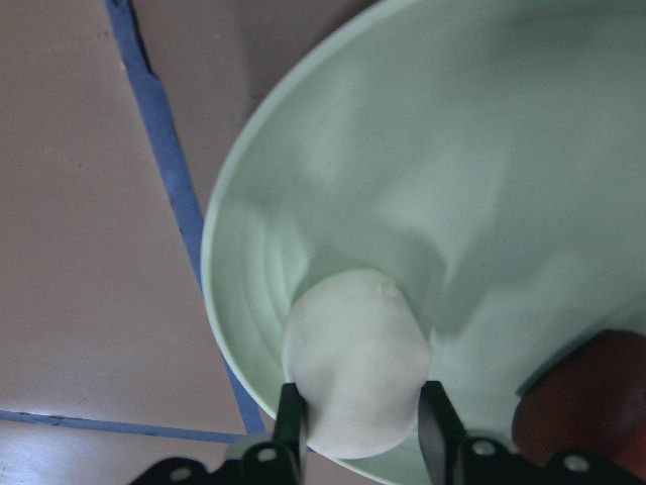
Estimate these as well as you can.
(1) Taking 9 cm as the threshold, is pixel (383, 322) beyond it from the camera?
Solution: Yes.
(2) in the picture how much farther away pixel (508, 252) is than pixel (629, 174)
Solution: About 2.0 cm.
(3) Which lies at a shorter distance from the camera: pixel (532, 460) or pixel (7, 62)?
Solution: Pixel (7, 62).
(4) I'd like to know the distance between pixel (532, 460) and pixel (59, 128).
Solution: About 19.0 cm.
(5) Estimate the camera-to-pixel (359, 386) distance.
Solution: About 13.9 cm.
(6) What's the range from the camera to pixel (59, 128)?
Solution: About 14.5 cm.
